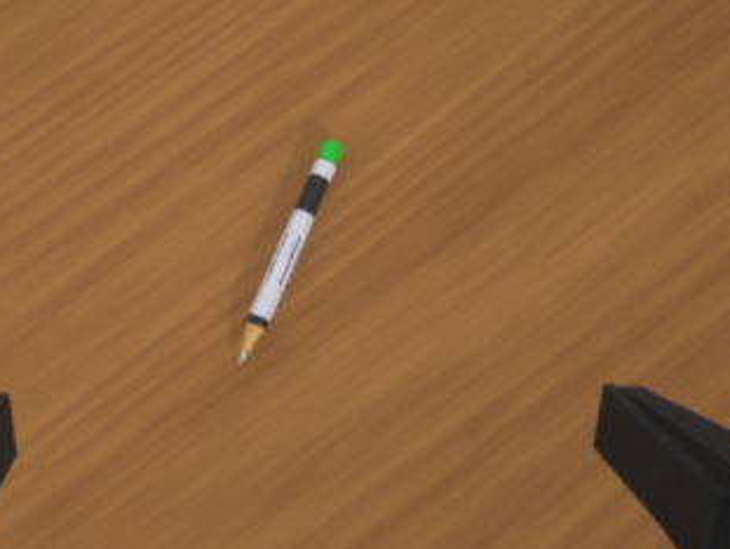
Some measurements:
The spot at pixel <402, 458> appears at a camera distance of 24 centimetres.
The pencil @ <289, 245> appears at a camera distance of 25 centimetres.
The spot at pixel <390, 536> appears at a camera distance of 24 centimetres.
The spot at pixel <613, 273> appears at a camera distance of 27 centimetres.
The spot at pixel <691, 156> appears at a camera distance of 28 centimetres.
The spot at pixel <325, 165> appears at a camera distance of 26 centimetres.
